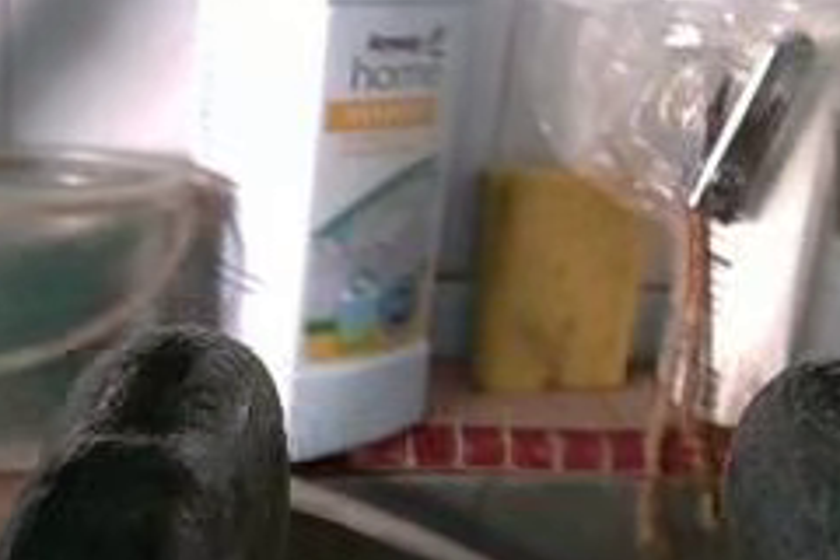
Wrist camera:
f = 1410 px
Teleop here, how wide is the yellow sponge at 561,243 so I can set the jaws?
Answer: 0.06 meters
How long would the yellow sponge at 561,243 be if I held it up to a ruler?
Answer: 0.09 meters
